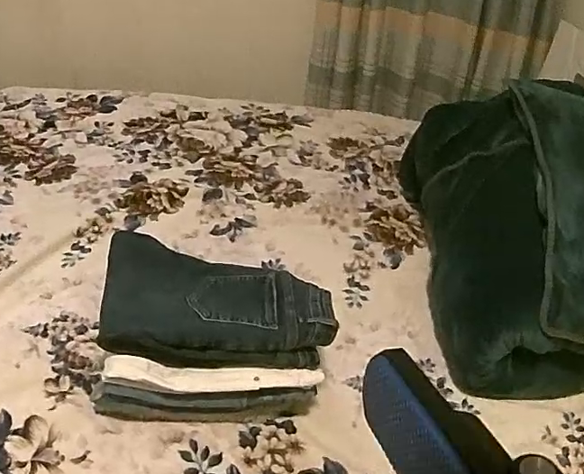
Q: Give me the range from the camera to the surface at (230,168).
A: ~1.35 m
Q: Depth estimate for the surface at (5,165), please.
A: ~1.23 m
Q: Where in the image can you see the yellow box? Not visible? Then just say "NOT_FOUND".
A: NOT_FOUND
